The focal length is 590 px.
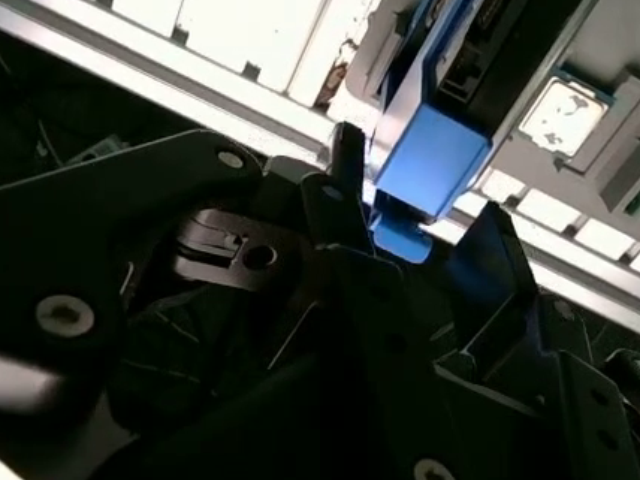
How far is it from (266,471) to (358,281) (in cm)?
3.2

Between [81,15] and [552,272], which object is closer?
[81,15]

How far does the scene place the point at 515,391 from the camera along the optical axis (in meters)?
0.10

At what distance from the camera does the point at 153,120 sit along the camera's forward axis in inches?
49.72

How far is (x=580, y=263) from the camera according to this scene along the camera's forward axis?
0.34 meters

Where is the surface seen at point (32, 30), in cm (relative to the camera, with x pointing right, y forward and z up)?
(-14.8, 31.5, 10.8)

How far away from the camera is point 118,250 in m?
0.08

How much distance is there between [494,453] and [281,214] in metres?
0.06

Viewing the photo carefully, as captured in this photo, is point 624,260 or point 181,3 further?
point 624,260

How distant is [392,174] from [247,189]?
0.190 feet

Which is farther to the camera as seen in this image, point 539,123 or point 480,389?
point 539,123

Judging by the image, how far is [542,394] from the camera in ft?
0.31

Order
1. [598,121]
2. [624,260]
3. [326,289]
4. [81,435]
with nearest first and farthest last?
[81,435] < [326,289] < [598,121] < [624,260]

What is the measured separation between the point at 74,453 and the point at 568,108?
27.0 centimetres

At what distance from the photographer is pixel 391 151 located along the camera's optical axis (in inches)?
6.03

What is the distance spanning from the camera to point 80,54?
1.043 ft

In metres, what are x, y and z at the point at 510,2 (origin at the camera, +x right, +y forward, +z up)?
(0.044, 0.133, 0.055)

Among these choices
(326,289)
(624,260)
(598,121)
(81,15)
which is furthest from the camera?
(624,260)

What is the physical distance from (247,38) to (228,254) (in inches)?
8.81

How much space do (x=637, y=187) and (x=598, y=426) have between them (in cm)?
23.4

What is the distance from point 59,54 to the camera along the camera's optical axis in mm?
320

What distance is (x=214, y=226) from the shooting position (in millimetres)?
103

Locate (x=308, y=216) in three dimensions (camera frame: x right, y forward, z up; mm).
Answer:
(-2, 107, 4)
